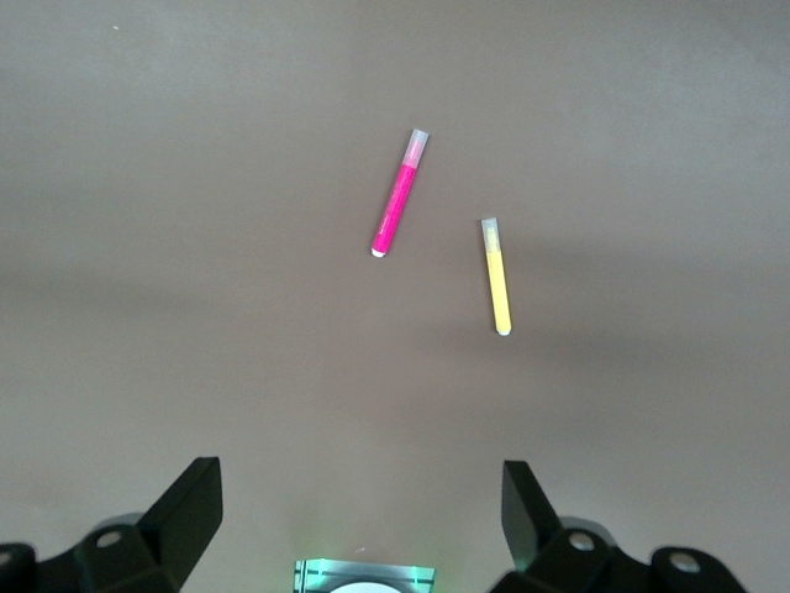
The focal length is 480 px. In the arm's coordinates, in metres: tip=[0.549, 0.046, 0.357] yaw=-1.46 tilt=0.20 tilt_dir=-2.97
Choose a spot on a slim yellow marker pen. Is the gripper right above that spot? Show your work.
Slim yellow marker pen: at (489, 222)
Spot straight below the gripper: (379, 249)
Error right in the image ≈ 0.116 m
Error up in the image ≈ 0.026 m
Image right, in the arm's axes = (cos(yaw), sin(yaw)) = (cos(-1.46), sin(-1.46)) = (0.111, -0.994)
Image up, in the arm's axes = (-sin(yaw), cos(yaw)) = (0.994, 0.111)
Move = error right × image right + error up × image up = 0.116 × (0.111, -0.994) + 0.026 × (0.994, 0.111) = (0.039, -0.112) m
Target = tip + move = (0.549, 0.046) + (0.039, -0.112) = (0.588, -0.066) m
Length of the move = √(0.039² + (-0.112)²) = 0.119 m
Lined up (within 0.02 m)? 0.119 ≥ 0.02, so no
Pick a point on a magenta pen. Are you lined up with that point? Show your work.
Magenta pen: at (404, 179)
Spot straight below the gripper: (379, 249)
Error right in the image ≈ 0.027 m
Error up in the image ≈ 0.071 m
Image right, in the arm's axes = (cos(yaw), sin(yaw)) = (cos(-1.46), sin(-1.46)) = (0.111, -0.994)
Image up, in the arm's axes = (-sin(yaw), cos(yaw)) = (0.994, 0.111)
Move = error right × image right + error up × image up = 0.027 × (0.111, -0.994) + 0.071 × (0.994, 0.111) = (0.074, -0.019) m
Target = tip + move = (0.549, 0.046) + (0.074, -0.019) = (0.623, 0.027) m
Length of the move = √(0.074² + (-0.019)²) = 0.076 m
Lined up (within 0.02 m)? 0.076 ≥ 0.02, so no
